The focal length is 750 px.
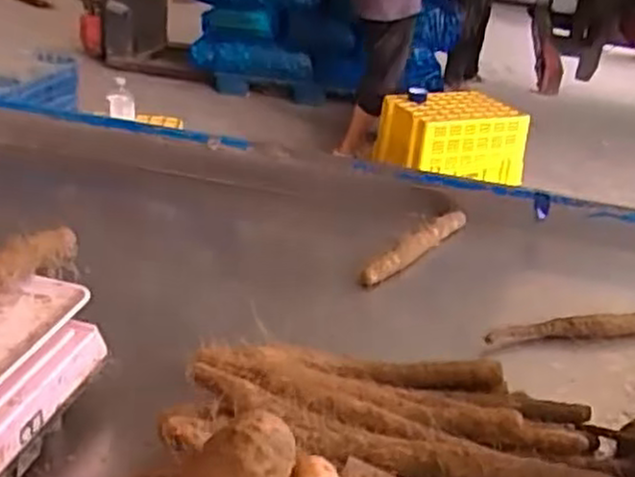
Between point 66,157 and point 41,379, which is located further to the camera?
point 66,157

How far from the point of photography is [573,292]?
4.037ft

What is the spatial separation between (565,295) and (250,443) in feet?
3.575

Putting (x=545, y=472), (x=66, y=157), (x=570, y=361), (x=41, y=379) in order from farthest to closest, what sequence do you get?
(x=66, y=157), (x=570, y=361), (x=41, y=379), (x=545, y=472)

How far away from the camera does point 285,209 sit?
1337mm

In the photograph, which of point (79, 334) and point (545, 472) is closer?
point (545, 472)

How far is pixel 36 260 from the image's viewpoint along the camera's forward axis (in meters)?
0.737

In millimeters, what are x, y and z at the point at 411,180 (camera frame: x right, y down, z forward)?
(162, -100, 1294)

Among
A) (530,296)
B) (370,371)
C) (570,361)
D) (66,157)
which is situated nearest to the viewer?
(370,371)

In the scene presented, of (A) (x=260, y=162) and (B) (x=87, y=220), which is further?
(B) (x=87, y=220)

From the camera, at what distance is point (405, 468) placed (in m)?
0.566

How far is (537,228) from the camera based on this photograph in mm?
1280

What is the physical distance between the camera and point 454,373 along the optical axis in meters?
0.800

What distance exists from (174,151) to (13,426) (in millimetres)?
756

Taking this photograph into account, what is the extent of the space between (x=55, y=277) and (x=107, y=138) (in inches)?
25.77

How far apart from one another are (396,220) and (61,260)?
710 mm

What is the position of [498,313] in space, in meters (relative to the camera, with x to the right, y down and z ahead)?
(0.296, 0.124, 1.224)

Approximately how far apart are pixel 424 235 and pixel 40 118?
71.9cm

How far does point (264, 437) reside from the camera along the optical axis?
0.229m

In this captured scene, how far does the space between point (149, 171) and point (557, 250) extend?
0.726m

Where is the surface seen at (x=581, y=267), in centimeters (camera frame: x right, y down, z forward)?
(44.6, 4.9, 125.4)

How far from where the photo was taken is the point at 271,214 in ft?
4.370

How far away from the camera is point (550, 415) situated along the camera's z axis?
0.801m
